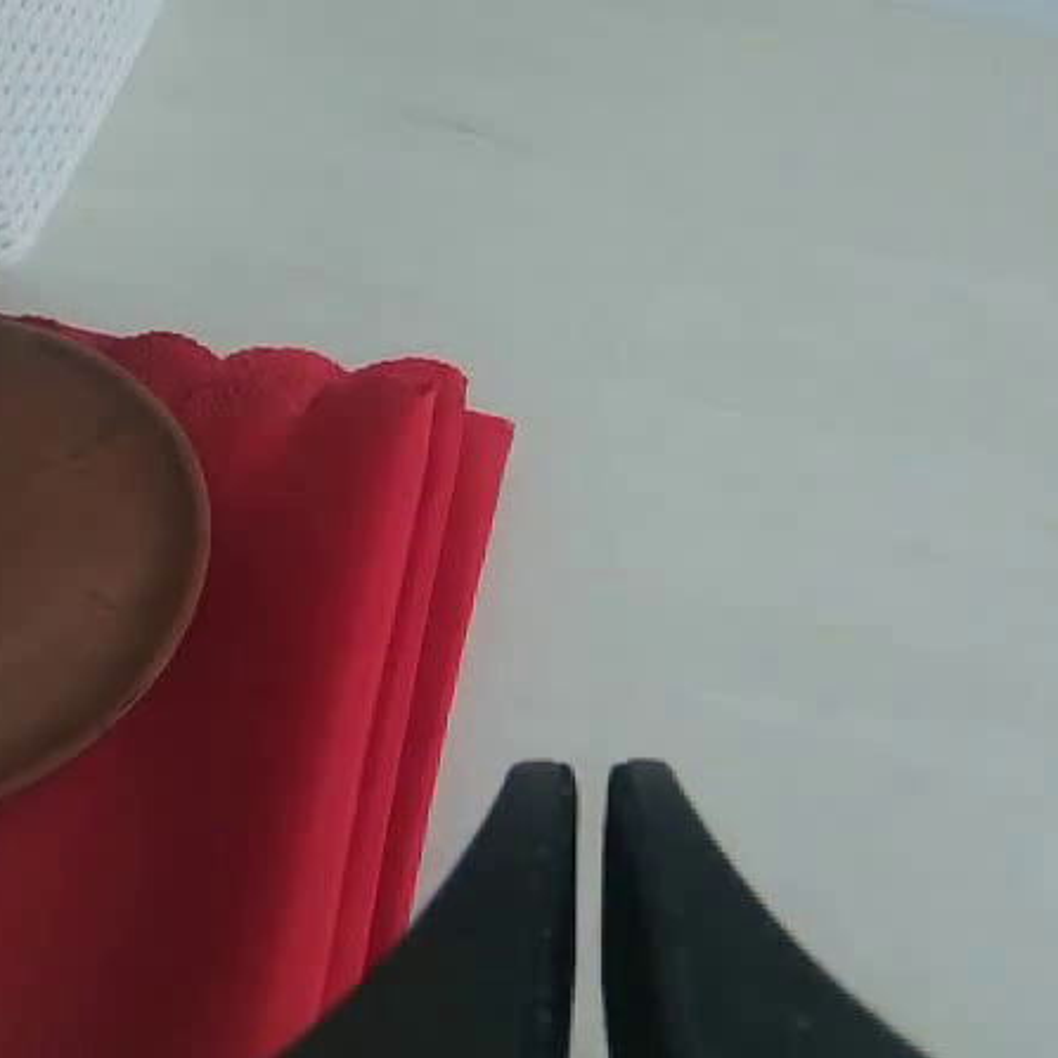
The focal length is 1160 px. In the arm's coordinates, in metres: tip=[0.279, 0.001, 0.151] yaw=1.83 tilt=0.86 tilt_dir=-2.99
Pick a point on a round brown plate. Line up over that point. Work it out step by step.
Round brown plate: at (24, 519)
Going straight down, the gripper lands at: (466, 1010)
Gap right in the image: about -0.122 m
Gap up in the image: about 0.115 m
Image right, in the arm's axes = (cos(yaw), sin(yaw)) = (cos(1.83), sin(1.83)) = (-0.256, 0.967)
Image up, in the arm's axes = (-sin(yaw), cos(yaw)) = (-0.967, -0.256)
Move = gap right * image right + gap up * image up = -0.122 * (-0.256, 0.967) + 0.115 * (-0.967, -0.256) = (-0.080, -0.147) m
Target = tip + move = (0.279, 0.001) + (-0.080, -0.147) = (0.199, -0.146) m
Distance to move = sqrt((-0.080)^2 + (-0.147)^2) = 0.167 m
Lined up already (within 0.02 m)? 0.167 >= 0.02, so no
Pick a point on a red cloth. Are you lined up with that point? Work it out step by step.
Red cloth: at (81, 957)
Going straight down, the gripper lands at: (466, 1010)
Gap right in the image: about -0.085 m
Gap up in the image: about 0.008 m
Image right, in the arm's axes = (cos(yaw), sin(yaw)) = (cos(1.83), sin(1.83)) = (-0.256, 0.967)
Image up, in the arm's axes = (-sin(yaw), cos(yaw)) = (-0.967, -0.256)
Move = gap right * image right + gap up * image up = -0.085 * (-0.256, 0.967) + 0.008 * (-0.967, -0.256) = (0.014, -0.084) m
Target = tip + move = (0.279, 0.001) + (0.014, -0.084) = (0.293, -0.083) m
Distance to move = sqrt(0.014^2 + (-0.084)^2) = 0.085 m
Lined up (within 0.02 m)? 0.085 >= 0.02, so no
